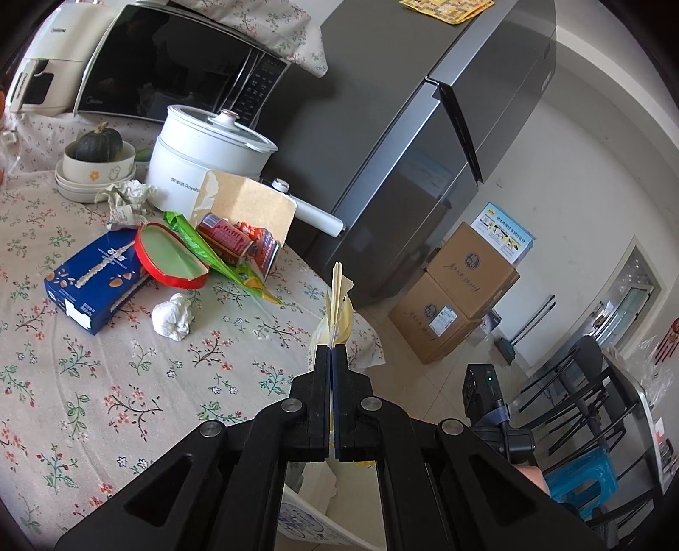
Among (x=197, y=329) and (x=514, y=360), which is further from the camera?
(x=514, y=360)

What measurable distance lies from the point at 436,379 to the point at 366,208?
960mm

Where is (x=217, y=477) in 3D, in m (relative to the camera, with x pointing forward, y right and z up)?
(0.051, -0.031, -0.051)

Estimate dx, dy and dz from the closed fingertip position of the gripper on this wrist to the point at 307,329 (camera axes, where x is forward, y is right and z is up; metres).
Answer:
(0.261, -0.038, -0.031)

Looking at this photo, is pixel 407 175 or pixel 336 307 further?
pixel 407 175

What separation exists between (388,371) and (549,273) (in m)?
2.276

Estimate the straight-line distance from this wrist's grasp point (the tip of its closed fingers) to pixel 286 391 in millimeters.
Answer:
180

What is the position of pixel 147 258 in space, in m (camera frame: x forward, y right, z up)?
(0.242, -0.209, 0.032)

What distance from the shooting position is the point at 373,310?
127.9 cm

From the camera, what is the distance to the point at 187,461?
2.05 inches

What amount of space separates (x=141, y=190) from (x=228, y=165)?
0.152 m

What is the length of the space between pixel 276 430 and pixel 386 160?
1.994 feet

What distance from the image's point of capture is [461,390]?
1.203 meters

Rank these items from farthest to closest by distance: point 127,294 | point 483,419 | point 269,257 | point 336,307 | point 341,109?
point 341,109 → point 269,257 → point 127,294 → point 483,419 → point 336,307

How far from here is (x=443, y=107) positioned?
0.473 meters

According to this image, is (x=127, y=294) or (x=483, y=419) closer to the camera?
(x=483, y=419)

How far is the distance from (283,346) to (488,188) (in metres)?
2.897

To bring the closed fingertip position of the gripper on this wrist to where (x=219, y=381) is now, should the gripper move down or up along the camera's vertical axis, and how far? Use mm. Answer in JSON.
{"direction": "down", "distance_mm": 65}

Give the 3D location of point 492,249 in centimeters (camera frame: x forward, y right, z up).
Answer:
(98.3, 70.2, 16.2)

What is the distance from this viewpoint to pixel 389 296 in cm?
142.7

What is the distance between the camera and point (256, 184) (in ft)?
1.305

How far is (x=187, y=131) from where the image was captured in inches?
12.21

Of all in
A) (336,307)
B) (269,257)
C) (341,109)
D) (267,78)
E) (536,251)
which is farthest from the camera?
(536,251)

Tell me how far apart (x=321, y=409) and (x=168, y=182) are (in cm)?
44.1

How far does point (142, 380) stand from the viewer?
18.9 centimetres

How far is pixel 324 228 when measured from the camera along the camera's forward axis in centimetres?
55.7

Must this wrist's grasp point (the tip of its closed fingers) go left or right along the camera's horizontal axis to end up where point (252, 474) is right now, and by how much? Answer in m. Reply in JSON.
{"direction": "left", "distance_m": 0.019}
